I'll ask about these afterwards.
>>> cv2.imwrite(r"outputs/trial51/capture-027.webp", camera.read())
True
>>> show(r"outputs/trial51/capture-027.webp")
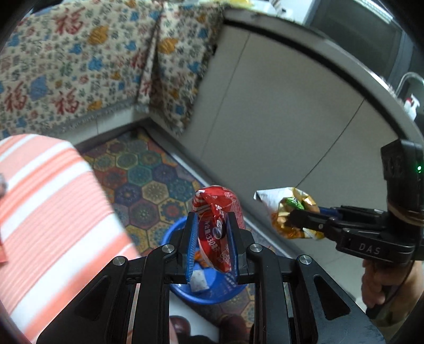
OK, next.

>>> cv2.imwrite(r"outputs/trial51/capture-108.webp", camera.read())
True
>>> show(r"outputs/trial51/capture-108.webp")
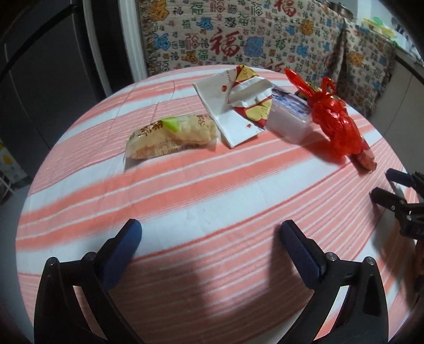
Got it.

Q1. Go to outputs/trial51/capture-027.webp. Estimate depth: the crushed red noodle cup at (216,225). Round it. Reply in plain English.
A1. 12 centimetres, roughly.

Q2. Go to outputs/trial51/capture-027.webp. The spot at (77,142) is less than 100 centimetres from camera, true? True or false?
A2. True.

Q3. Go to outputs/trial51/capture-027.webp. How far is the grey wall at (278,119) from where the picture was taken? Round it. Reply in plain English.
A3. Close to 51 centimetres.

